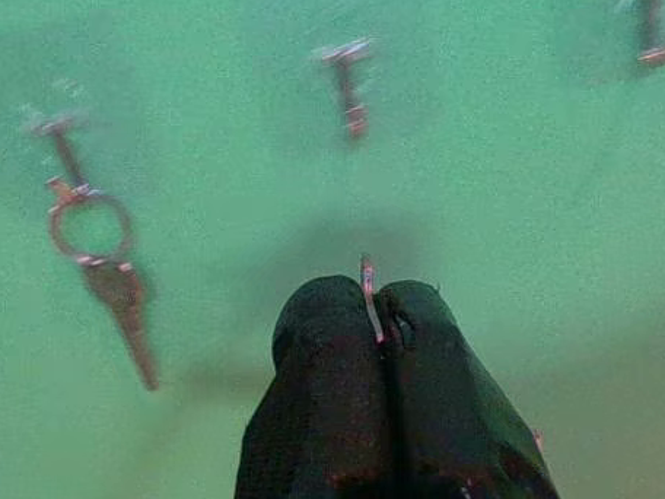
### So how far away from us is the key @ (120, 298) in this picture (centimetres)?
Close to 18.9 centimetres.

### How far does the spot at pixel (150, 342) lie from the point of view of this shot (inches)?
About 7.9 inches from the camera.

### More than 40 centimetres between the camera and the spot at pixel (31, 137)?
Nope.

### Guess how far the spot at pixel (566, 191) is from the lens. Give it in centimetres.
The camera is 18.8 centimetres from the spot at pixel (566, 191).

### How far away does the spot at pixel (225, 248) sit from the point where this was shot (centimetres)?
The camera is 18.8 centimetres from the spot at pixel (225, 248).

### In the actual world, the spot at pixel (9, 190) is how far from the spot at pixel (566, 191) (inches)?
Somewhere around 6.7 inches.

